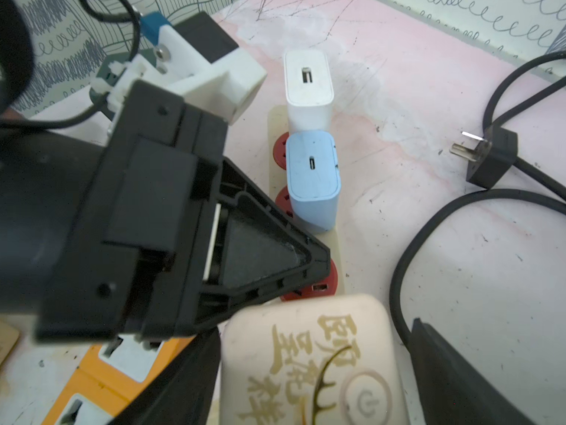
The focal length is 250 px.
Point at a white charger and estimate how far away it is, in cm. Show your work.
Position in the image: (307, 77)
Endpoints: (286, 92), (333, 88)
Size in the image = sqrt((333 - 286)**2 + (92 - 88)**2) = 47 px
Physical size ~ 3.0 cm
Depth = focal length * physical size / size in the image = 250 * 3.0 / 47 = 16.0 cm
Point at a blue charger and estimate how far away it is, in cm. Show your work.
Position in the image: (312, 163)
Endpoints: (287, 182), (340, 179)
Size in the image = sqrt((340 - 287)**2 + (182 - 179)**2) = 53 px
Physical size ~ 3.2 cm
Depth = focal length * physical size / size in the image = 250 * 3.2 / 53 = 15.1 cm
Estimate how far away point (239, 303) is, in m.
0.102
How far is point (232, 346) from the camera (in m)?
0.079
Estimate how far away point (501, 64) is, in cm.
26.7
